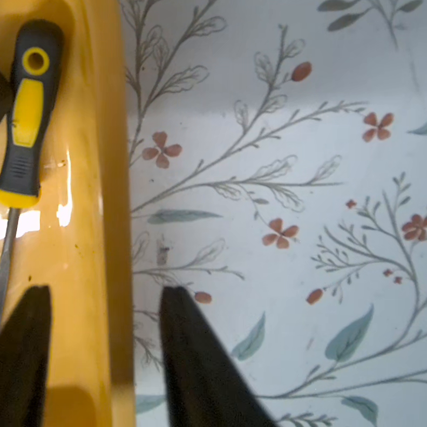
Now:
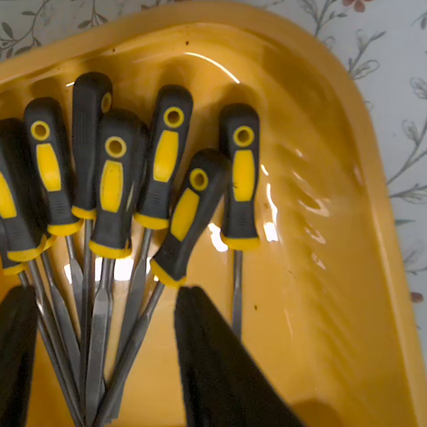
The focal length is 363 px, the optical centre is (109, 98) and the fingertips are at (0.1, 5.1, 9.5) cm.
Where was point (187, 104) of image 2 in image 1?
out of view
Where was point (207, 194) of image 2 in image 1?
out of view
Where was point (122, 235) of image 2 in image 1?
out of view
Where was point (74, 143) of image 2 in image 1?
out of view
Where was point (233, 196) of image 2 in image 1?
[12, 138]
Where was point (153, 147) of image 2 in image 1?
out of view
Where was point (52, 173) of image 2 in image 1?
out of view
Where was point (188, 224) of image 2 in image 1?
out of view
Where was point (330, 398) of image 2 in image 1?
[90, 386]
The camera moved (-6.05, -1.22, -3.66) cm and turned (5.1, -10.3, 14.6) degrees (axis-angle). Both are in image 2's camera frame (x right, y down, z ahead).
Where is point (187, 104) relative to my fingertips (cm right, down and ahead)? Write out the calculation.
Match in image 1: out of view, so can't triangulate
Depth ~ 15.5 cm
Right of the camera = (x - centre x) * depth / focal length = (187 - 109) * 15.5 / 363 = 3.3 cm
Down from the camera = (y - centre y) * depth / focal length = (104 - 98) * 15.5 / 363 = 0.3 cm
From the fingertips = (right, down, depth) - fingertips = (3.3, 0.3, 15.5) - (0.1, 5.1, 9.5) = (3.2, -4.8, 6.0) cm
If I closed now, would that point be between the fingertips? no
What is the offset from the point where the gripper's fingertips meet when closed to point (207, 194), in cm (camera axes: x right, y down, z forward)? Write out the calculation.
Match in image 1: out of view, so can't triangulate
Depth ~ 15.3 cm
Right of the camera ~ 4.1 cm
Down from the camera ~ 3.8 cm
From the fingertips = (right, down, depth) - fingertips = (4.1, 3.8, 15.3) - (0.1, 5.1, 9.5) = (4.0, -1.3, 5.8) cm
If I closed now, would that point be between the fingertips? no
